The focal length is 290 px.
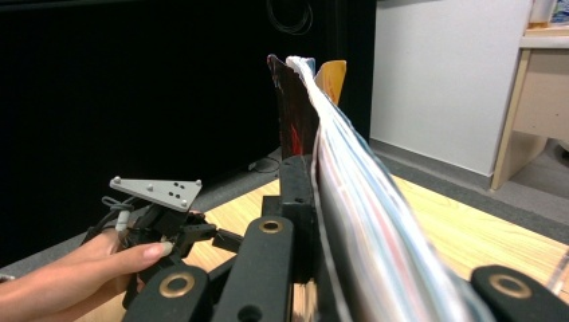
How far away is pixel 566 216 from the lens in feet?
4.037

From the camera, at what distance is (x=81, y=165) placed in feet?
3.904

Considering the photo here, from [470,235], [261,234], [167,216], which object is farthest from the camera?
[470,235]

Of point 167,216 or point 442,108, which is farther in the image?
point 442,108

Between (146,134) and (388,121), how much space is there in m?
1.346

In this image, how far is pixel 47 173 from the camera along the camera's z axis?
1.127m

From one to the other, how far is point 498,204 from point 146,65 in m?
1.682

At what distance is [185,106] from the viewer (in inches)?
53.96

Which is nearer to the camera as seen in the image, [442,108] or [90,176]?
[90,176]

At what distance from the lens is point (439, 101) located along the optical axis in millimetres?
1477

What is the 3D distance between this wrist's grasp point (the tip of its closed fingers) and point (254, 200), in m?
0.468

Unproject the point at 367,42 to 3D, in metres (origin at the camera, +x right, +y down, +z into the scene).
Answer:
(0.432, -0.616, 1.511)

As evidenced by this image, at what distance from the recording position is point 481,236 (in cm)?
41.4

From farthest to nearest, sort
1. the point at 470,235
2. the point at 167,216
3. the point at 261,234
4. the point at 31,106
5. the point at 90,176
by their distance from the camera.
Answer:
the point at 90,176
the point at 31,106
the point at 470,235
the point at 167,216
the point at 261,234

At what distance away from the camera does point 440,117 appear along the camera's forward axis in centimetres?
150.6

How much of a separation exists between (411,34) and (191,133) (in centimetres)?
121.0

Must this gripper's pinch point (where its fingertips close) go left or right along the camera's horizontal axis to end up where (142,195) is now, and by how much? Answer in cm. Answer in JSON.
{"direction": "left", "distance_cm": 13.7}

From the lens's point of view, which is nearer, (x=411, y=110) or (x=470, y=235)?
(x=470, y=235)

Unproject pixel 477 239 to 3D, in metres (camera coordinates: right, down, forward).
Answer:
(0.274, 0.112, 0.411)

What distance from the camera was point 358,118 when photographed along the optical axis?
1.737 m

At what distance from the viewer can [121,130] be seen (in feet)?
4.047

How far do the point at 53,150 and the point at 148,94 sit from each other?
16.33 inches

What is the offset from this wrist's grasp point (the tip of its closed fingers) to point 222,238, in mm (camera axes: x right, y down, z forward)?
(-88, 92, 259)

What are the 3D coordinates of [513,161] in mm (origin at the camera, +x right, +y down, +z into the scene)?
(1138, 5, 1435)

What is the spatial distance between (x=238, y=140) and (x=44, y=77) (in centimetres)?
87.0

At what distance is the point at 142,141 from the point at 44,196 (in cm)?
42.2

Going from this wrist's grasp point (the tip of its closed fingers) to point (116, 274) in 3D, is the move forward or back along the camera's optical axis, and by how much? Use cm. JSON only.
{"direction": "forward", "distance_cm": 15.2}
